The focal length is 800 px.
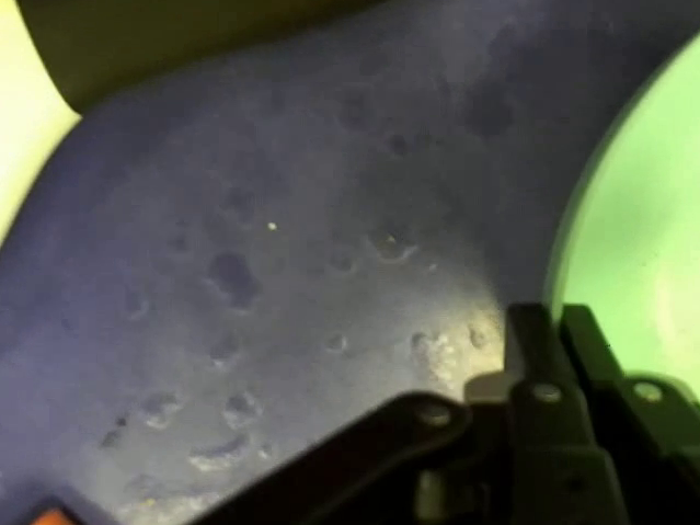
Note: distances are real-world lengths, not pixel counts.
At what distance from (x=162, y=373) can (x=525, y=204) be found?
11.9 cm

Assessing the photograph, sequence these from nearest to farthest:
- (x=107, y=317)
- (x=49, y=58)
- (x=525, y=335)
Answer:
(x=525, y=335) < (x=49, y=58) < (x=107, y=317)

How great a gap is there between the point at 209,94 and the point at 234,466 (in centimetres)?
11.1

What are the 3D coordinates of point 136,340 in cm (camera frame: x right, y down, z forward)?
(-6.3, 2.3, 24.4)

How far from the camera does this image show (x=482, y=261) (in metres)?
0.229

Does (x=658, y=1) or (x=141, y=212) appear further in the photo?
(x=141, y=212)

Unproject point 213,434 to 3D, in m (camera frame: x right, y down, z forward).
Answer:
(-0.041, 0.052, 0.247)

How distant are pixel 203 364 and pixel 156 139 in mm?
67

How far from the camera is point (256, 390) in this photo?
0.798ft

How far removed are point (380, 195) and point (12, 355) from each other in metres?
0.122

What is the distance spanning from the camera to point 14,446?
0.255 meters

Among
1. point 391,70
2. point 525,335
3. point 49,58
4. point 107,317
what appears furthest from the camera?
point 107,317

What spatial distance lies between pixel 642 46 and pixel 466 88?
0.049m

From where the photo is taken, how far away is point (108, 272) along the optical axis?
0.241m

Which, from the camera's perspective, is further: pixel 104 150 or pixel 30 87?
pixel 104 150

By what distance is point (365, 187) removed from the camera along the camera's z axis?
0.749 ft

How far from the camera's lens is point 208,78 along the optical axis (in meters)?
0.227

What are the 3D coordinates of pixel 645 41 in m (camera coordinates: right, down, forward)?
(0.080, -0.060, 0.213)

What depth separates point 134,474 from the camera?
0.828ft

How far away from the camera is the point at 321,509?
0.099m

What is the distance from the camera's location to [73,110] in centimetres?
20.1

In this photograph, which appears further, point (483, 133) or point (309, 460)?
point (483, 133)
